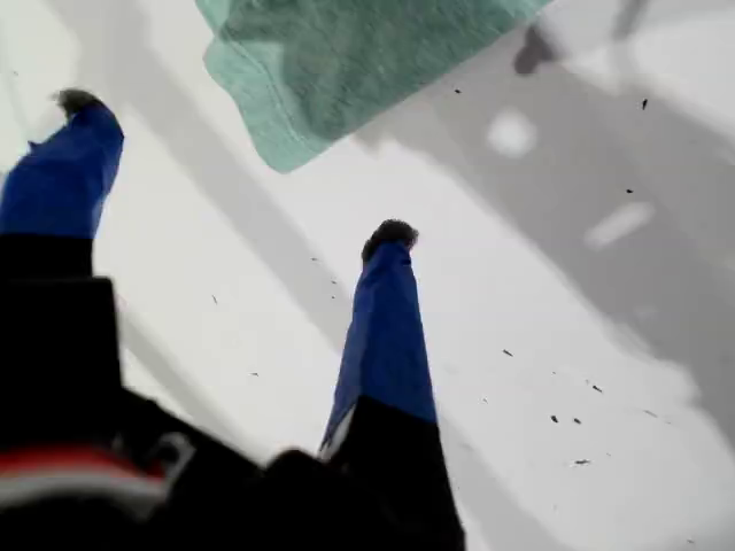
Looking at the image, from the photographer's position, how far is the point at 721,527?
219 millimetres

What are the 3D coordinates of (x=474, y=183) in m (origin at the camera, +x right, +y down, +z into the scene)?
(0.036, -0.030, 0.183)

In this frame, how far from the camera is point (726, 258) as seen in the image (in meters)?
0.157

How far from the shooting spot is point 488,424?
0.245 m

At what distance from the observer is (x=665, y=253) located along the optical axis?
0.544ft

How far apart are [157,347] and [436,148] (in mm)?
231

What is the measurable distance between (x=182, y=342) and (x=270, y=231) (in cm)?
12.1

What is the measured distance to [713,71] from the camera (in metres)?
0.136

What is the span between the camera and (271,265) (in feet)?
0.823

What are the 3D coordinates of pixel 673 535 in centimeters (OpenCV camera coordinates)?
(12.7, 10.7, 23.4)

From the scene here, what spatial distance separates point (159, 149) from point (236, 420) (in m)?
0.178

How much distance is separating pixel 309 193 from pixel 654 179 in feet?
0.386

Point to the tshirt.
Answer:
[345,56]

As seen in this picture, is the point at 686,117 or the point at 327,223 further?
the point at 327,223

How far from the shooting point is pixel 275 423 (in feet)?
1.083

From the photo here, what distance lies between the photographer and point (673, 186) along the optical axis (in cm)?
15.4

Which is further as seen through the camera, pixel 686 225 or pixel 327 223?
pixel 327 223

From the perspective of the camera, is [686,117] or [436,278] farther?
[436,278]
